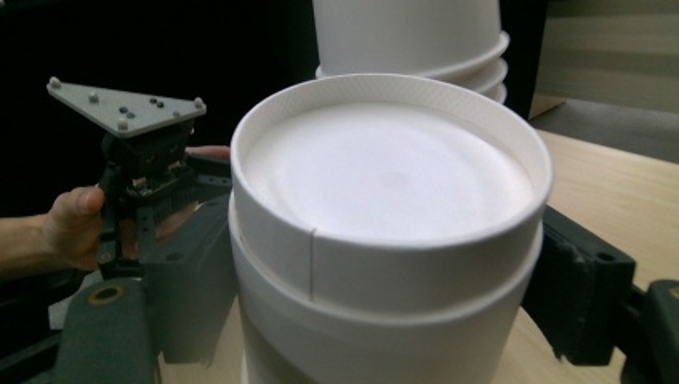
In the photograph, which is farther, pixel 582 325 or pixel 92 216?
pixel 92 216

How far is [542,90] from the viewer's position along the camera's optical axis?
1.626 metres

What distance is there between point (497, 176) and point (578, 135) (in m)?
2.038

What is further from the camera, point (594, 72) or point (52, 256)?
point (594, 72)

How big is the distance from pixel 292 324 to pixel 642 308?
65mm

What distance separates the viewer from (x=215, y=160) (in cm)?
27.1

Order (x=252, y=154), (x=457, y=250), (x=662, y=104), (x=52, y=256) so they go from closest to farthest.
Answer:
(x=457, y=250), (x=252, y=154), (x=52, y=256), (x=662, y=104)

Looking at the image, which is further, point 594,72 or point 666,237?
point 594,72

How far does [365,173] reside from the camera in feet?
0.249

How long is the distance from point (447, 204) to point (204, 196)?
0.230 metres

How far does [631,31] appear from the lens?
4.146 feet

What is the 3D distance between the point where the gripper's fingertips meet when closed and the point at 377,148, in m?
0.034

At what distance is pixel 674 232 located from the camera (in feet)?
1.025

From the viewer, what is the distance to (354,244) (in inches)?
2.06

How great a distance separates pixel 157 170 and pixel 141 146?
0.029 metres

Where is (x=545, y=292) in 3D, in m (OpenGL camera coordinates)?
(0.048, -0.023, -0.080)

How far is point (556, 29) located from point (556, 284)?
1797 millimetres

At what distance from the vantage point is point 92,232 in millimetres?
267

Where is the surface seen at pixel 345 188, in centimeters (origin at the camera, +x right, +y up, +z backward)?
(0.1, 0.1, -7.3)

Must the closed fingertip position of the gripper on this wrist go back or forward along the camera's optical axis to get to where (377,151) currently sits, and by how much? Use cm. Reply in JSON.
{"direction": "back", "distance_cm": 3.1}

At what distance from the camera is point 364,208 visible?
0.069 meters

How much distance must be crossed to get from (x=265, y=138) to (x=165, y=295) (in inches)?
1.56

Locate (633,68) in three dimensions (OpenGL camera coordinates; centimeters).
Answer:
(110.3, 46.4, -129.5)

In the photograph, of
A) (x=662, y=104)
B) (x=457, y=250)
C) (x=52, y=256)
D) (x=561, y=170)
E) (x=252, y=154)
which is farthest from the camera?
(x=662, y=104)

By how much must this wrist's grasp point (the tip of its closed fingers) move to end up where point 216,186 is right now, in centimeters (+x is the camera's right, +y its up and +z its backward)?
(-10.1, 1.0, -15.0)

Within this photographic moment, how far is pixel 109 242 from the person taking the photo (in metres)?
0.207

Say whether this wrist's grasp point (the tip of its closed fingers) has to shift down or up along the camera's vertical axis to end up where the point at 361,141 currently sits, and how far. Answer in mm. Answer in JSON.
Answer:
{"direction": "up", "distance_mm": 19}
